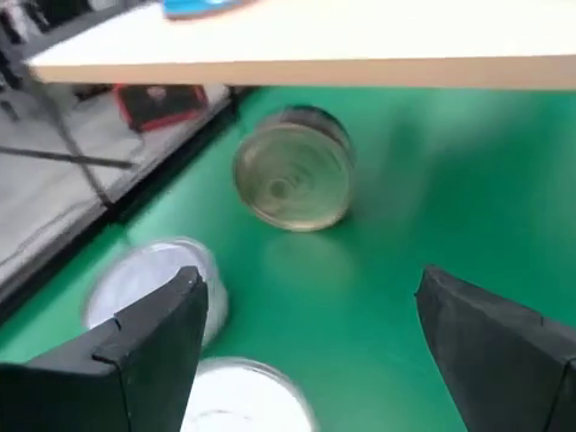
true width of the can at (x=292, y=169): 8.5 centimeters
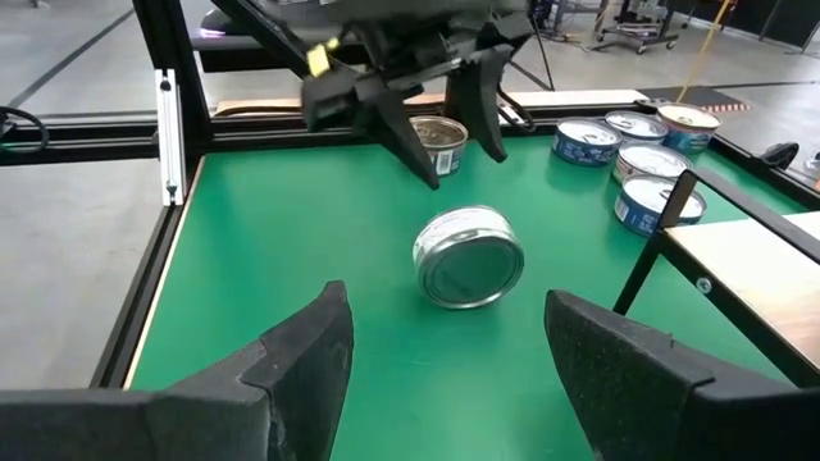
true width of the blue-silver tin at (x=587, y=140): 7.8 centimeters
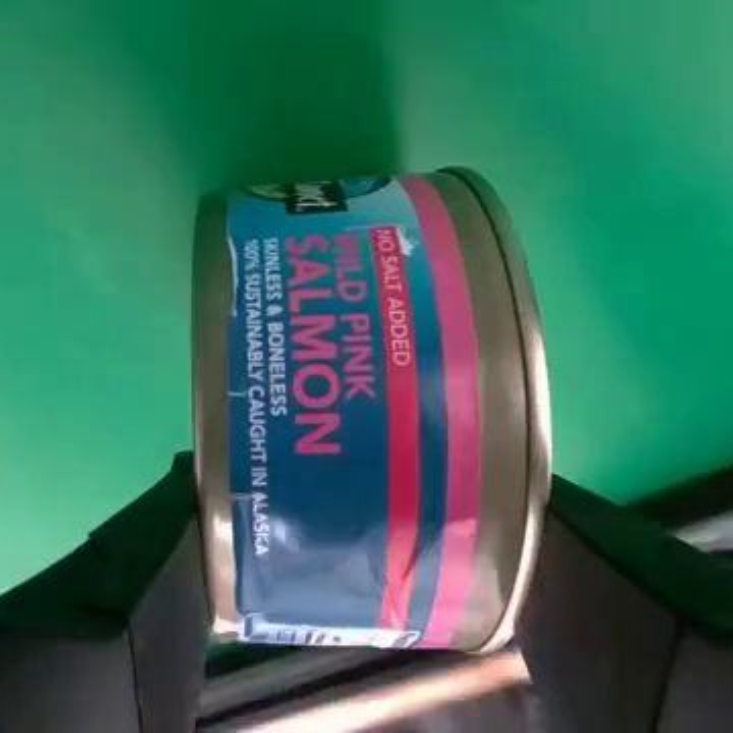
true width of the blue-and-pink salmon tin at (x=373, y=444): 4.3 centimeters
